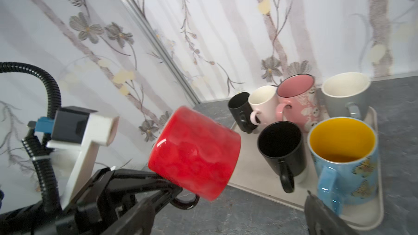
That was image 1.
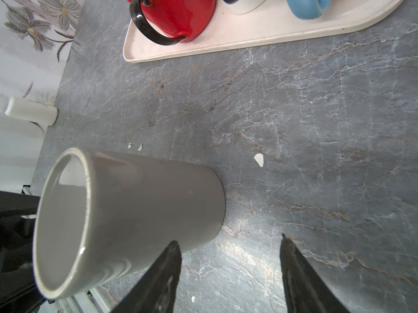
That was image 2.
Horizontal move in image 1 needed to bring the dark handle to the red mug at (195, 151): left.
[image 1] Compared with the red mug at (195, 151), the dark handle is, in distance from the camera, farther.
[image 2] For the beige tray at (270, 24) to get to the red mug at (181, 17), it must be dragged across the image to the left.
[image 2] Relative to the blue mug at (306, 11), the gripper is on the left.
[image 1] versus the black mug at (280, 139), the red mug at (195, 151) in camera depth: closer
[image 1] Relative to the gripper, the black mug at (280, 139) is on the right.
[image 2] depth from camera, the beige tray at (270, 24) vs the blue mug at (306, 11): farther
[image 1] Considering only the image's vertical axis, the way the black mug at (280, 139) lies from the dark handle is up.
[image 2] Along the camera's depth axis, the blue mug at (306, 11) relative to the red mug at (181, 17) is closer.
